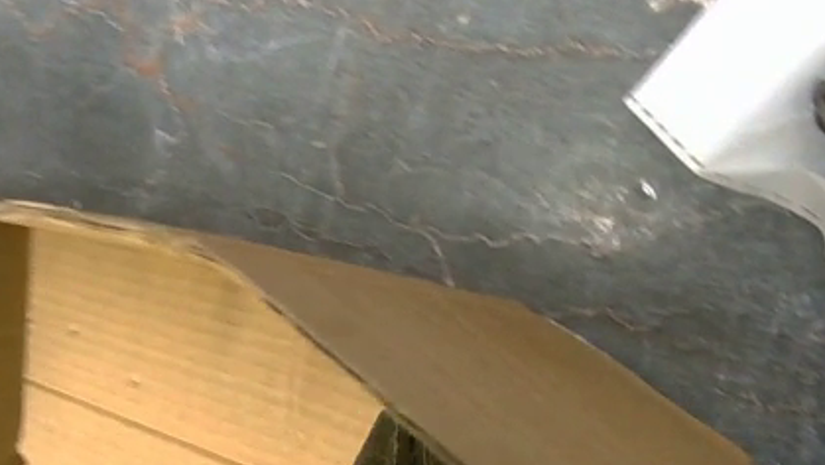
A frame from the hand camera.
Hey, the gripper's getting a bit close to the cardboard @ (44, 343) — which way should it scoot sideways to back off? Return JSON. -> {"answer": "right"}
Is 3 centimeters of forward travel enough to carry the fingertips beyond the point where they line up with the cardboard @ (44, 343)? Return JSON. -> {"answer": false}
